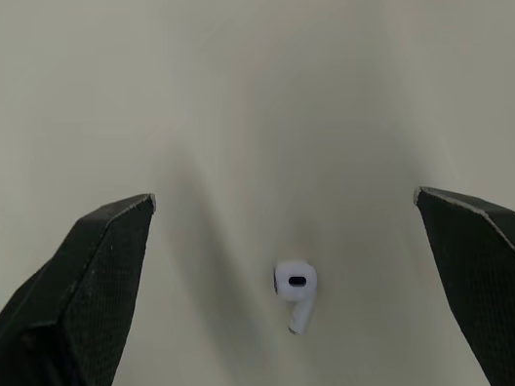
| the loose white earbud width (real) (millimeters) | 13 |
| depth reading for the loose white earbud (millimeters) | 133 |
| the loose white earbud span (millimeters) | 27 |
